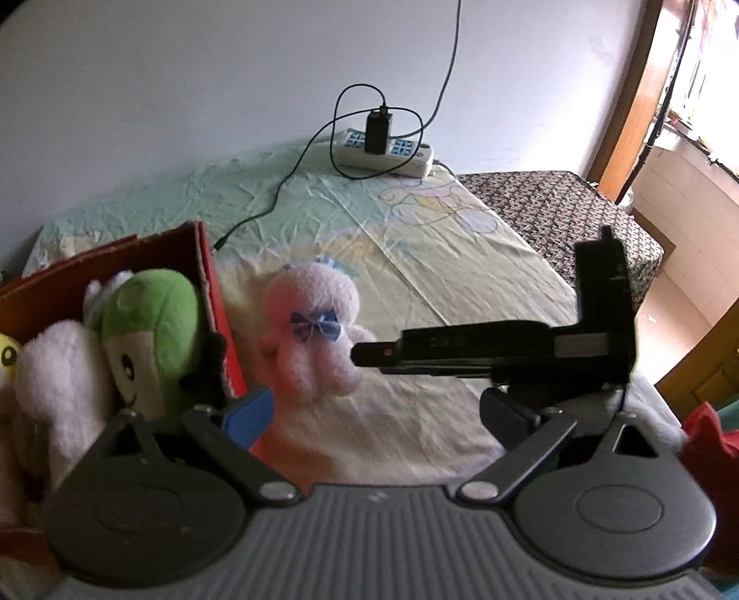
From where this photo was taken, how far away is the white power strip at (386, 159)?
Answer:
~0.519 m
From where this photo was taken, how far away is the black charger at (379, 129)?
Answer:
~0.480 m
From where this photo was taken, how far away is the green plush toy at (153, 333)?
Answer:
~0.140 m
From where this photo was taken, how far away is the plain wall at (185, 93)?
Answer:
~0.408 m
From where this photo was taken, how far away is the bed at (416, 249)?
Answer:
~0.414 m
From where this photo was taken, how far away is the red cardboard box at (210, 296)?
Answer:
~0.171 m
